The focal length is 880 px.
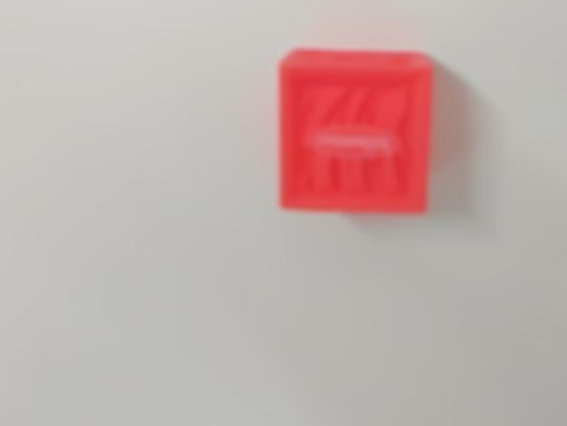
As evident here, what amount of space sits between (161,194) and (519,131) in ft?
0.492

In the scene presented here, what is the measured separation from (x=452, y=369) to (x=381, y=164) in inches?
4.62

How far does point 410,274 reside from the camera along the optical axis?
0.374 meters

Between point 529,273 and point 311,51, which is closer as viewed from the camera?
point 311,51

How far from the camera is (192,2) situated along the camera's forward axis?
1.160 feet

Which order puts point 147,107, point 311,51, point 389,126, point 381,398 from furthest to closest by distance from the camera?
point 381,398 → point 147,107 → point 311,51 → point 389,126

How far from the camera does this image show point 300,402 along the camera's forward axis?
394 millimetres

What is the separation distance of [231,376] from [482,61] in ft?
0.568

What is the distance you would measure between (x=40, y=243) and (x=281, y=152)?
12.6cm

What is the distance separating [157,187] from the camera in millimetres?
374

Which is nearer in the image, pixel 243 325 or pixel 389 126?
pixel 389 126

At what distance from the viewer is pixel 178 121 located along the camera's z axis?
1.201ft

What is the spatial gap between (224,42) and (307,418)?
0.549 ft

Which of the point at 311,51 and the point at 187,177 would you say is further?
the point at 187,177

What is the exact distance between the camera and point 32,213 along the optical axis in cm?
38.2

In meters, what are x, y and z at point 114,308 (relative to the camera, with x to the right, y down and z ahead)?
(-0.072, 0.041, 0.389)

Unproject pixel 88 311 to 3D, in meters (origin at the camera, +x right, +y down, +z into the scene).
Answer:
(-0.083, 0.042, 0.391)

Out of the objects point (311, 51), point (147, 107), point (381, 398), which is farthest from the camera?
point (381, 398)

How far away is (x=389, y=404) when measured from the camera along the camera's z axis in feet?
1.281

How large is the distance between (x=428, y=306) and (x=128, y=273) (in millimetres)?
129

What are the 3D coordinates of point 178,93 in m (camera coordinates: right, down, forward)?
(-0.042, -0.048, 0.363)

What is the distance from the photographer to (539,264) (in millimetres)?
368

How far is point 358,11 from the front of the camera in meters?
0.348
